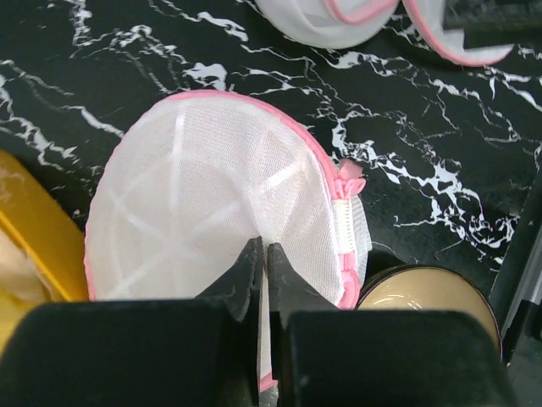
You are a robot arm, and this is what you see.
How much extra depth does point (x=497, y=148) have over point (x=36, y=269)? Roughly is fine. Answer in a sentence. The gap is 163 mm.
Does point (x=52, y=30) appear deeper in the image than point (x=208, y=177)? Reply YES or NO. YES
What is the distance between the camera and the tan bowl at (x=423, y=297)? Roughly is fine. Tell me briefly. Depth: 289 mm.
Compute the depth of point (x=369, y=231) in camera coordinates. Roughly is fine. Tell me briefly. About 323 mm from the camera.
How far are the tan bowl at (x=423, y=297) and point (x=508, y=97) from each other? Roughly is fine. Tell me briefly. About 238 mm apart.
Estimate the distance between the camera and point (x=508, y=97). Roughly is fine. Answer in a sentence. That's 350 mm.
